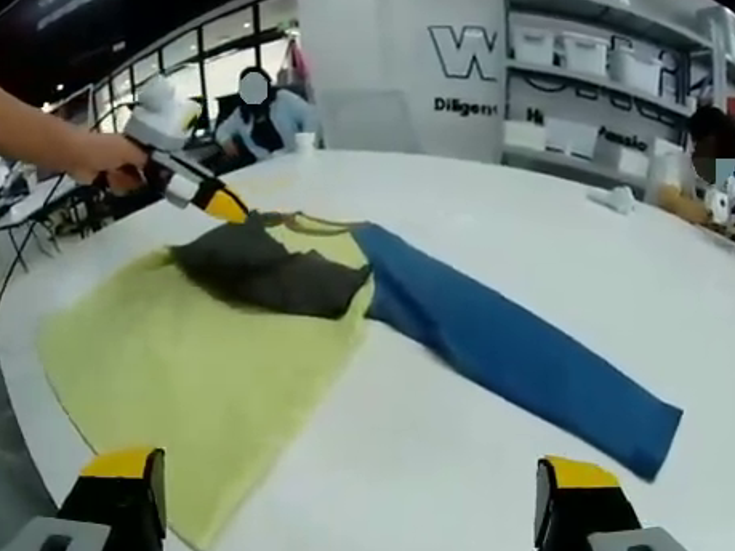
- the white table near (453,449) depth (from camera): 18.7 centimetres
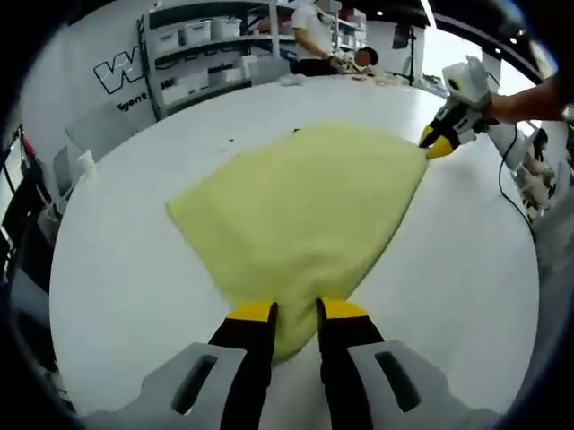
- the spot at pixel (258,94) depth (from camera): 64.1 centimetres
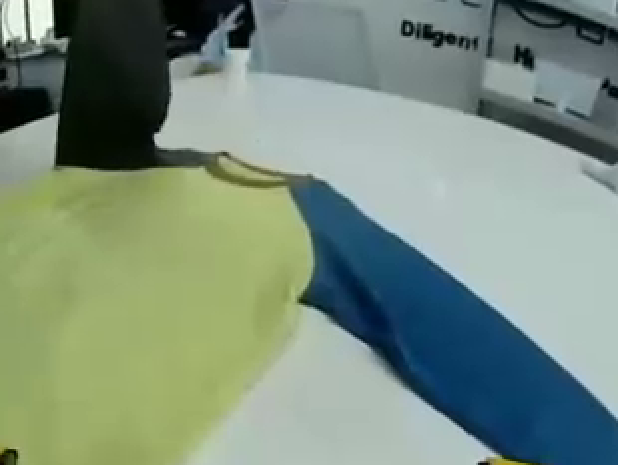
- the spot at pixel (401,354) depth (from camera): 25.6 centimetres
